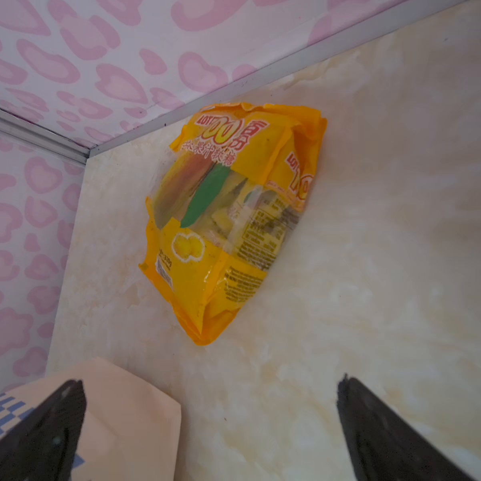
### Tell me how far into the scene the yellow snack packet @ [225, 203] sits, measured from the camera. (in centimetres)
Maybe 19.0 centimeters.

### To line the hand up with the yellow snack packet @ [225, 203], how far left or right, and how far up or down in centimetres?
Move 1.4 centimeters right and 2.5 centimeters up to align with the yellow snack packet @ [225, 203].

